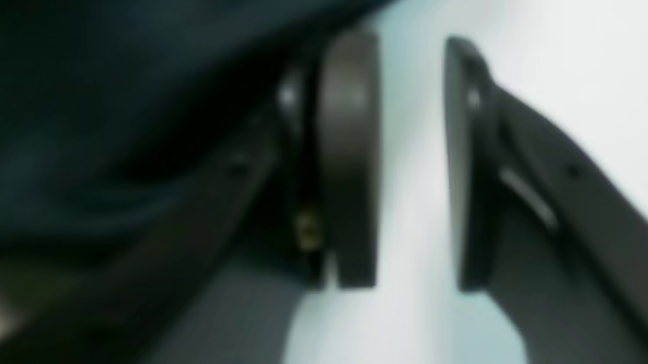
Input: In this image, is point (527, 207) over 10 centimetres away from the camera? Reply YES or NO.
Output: NO
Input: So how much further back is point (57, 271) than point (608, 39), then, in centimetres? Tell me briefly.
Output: Around 2.9 centimetres, I think.
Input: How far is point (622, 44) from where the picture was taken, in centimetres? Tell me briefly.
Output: 13.7 centimetres or so.
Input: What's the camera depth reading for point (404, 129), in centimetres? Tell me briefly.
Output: Around 15.2 centimetres.
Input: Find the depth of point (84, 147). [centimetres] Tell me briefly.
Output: Approximately 15.7 centimetres.
